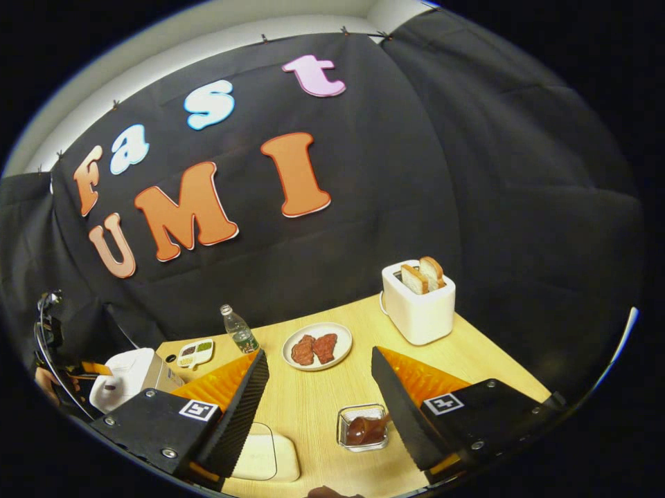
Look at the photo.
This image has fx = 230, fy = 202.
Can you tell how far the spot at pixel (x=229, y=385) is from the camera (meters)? 0.085 meters
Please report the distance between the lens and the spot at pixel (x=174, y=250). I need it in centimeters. 62.9 centimeters
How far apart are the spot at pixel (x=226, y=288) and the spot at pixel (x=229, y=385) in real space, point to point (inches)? 27.5 inches
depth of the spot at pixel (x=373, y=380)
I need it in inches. 15.5 inches
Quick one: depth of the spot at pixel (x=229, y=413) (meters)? 0.061 meters
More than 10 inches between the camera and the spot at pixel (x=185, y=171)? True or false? true
